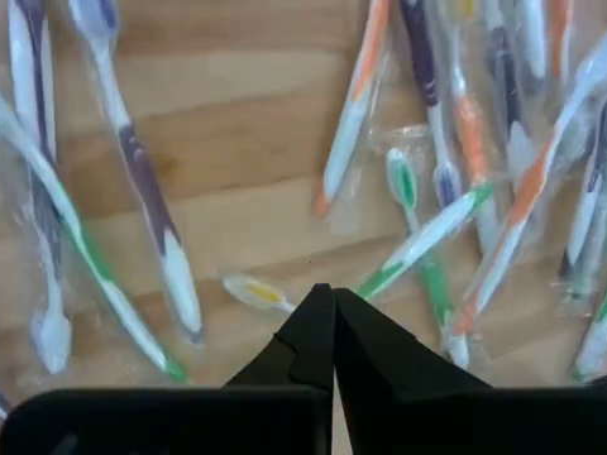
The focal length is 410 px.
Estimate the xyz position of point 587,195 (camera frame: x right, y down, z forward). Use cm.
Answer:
(18.0, -2.0, 26.1)

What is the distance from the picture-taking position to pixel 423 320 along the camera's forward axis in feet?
0.876

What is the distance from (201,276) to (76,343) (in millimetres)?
73

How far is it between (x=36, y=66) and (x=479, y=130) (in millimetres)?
211

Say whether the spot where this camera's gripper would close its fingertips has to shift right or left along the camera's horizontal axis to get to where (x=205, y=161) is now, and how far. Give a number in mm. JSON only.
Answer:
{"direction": "left", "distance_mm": 54}

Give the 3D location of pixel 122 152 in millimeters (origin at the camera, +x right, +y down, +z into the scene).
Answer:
(-81, -33, 180)

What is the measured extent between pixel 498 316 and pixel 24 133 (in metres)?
0.297

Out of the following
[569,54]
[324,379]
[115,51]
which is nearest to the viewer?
[324,379]

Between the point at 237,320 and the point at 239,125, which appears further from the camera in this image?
the point at 237,320

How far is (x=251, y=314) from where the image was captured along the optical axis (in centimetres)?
23.1

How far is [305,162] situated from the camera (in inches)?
8.07

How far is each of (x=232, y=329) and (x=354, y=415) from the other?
158 millimetres

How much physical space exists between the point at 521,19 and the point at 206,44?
0.154 m

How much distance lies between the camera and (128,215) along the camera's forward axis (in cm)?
19.1

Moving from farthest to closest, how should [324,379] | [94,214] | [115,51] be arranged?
[94,214]
[115,51]
[324,379]

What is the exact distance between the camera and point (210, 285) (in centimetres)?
21.7

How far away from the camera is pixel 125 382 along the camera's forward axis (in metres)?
0.225

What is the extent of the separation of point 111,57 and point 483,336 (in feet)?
0.927

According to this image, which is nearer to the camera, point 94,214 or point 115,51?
point 115,51

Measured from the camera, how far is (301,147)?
201 millimetres

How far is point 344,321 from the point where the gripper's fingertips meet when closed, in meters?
0.023

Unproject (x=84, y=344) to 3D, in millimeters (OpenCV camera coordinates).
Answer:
(-115, 61, 210)

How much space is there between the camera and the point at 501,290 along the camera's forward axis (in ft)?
0.909

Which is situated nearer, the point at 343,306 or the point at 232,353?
the point at 343,306

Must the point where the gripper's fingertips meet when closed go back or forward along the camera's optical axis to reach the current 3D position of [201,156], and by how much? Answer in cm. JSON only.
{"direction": "forward", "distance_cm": 8.0}

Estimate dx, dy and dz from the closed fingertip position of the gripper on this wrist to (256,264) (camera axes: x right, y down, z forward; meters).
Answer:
(-0.033, 0.000, 0.110)

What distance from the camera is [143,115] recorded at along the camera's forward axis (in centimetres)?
17.7
